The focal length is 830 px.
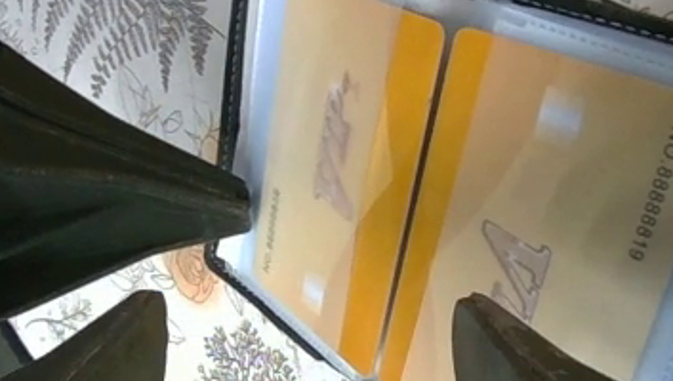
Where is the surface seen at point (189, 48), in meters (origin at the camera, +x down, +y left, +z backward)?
(-0.043, 0.045, -0.253)

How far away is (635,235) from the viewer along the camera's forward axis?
0.147 meters

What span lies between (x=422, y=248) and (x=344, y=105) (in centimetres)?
3.9

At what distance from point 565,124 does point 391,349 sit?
6.9 centimetres

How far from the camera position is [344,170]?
197 mm

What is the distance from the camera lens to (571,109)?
0.500ft

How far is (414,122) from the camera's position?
0.586 ft

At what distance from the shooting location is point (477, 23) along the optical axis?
0.165 metres

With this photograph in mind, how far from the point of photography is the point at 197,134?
0.256 m

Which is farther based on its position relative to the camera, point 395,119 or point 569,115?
point 395,119

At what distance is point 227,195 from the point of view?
0.219 m

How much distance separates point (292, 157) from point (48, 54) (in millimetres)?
154

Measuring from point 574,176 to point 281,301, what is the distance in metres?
0.098

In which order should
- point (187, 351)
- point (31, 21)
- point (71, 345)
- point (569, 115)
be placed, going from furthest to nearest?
point (31, 21)
point (187, 351)
point (569, 115)
point (71, 345)

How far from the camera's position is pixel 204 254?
0.258 metres

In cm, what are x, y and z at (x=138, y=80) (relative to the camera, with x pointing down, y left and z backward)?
(-3.7, 6.7, -27.5)

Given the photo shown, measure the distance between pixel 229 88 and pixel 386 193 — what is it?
0.233ft

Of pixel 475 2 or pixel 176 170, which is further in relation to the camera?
pixel 176 170

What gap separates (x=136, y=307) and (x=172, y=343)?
6.07 inches

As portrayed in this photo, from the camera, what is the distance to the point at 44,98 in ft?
0.632

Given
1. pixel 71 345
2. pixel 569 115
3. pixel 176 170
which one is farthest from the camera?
pixel 176 170

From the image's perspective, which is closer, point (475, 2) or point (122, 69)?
point (475, 2)

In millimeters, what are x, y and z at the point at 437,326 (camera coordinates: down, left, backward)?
(30, -22, -181)
